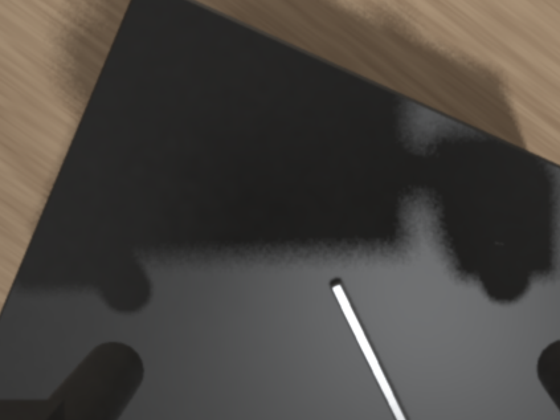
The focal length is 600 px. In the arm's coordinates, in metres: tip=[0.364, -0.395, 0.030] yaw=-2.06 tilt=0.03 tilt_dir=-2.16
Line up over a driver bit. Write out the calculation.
Driver bit: at (375, 366)
Going straight down, the gripper lands at: (335, 319)
Offset right in the image ≈ 0.009 m
Offset up in the image ≈ -0.009 m
Image right, in the arm's axes = (cos(yaw), sin(yaw)) = (cos(-2.06), sin(-2.06)) = (-0.470, -0.883)
Image up, in the arm's axes = (-sin(yaw), cos(yaw)) = (0.883, -0.470)
Move = offset right × image right + offset up × image up = 0.009 × (-0.470, -0.883) + (-0.009) × (0.883, -0.470) = (-0.012, -0.004) m
New position = tip + move = (0.364, -0.395) + (-0.012, -0.004) = (0.352, -0.399) m
Distance to move = √((-0.012)² + (-0.004)²) = 0.013 m
Lined up already (within 0.02 m)? 0.013 < 0.02, so yes
